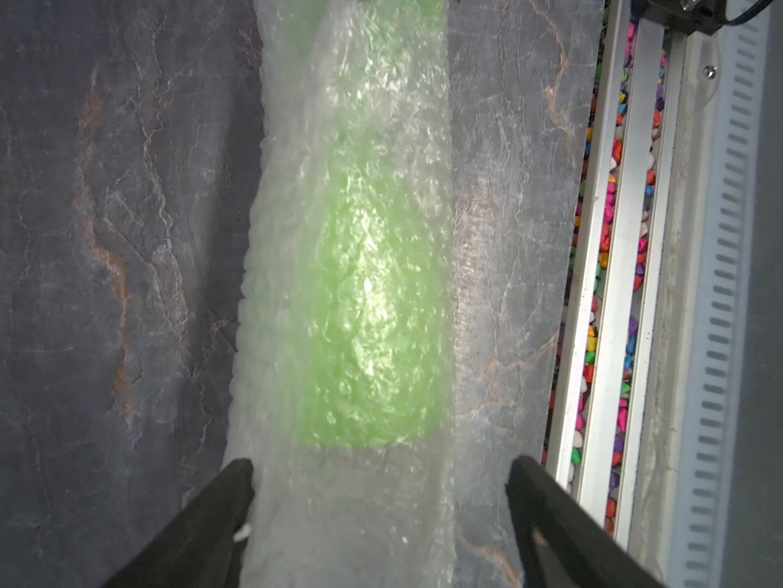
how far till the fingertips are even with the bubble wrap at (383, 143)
It's 0.057 m.
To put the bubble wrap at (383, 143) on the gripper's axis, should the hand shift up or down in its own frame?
Go up.
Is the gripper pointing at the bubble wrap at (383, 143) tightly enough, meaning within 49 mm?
no
